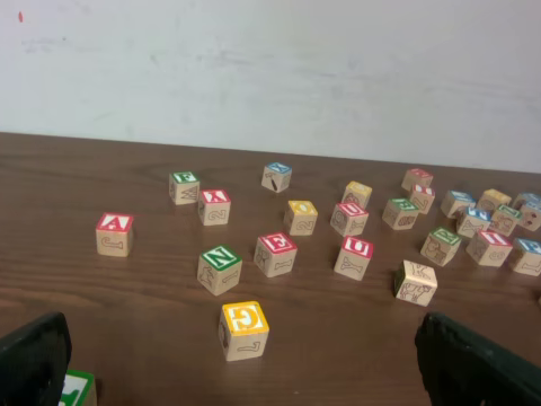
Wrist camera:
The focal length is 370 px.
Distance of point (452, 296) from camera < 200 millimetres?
no
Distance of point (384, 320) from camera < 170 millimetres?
no
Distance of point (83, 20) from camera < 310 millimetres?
no
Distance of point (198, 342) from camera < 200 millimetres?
no
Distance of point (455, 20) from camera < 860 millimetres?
yes
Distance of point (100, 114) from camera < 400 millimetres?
no
